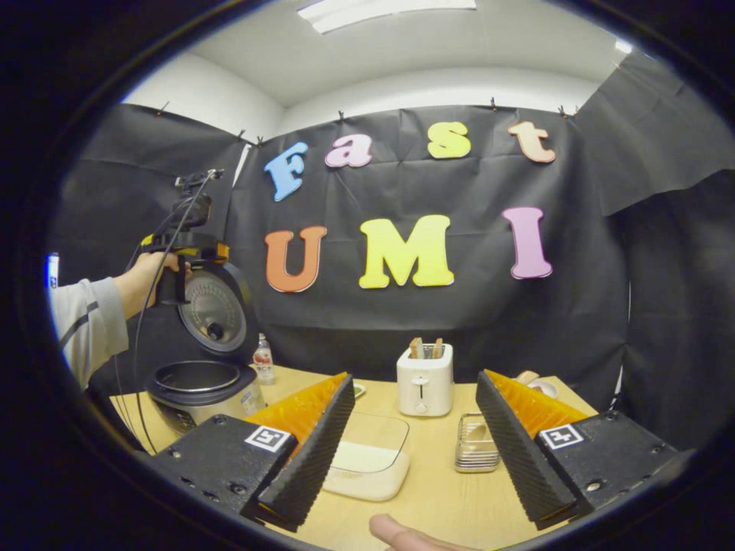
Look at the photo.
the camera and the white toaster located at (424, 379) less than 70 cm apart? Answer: yes
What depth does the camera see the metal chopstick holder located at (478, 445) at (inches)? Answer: ~9 in
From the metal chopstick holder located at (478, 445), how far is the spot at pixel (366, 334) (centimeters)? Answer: ~65 cm
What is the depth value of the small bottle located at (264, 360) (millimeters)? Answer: ~680 mm
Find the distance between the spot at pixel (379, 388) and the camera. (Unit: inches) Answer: ~27 in
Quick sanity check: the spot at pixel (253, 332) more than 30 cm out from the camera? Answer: yes
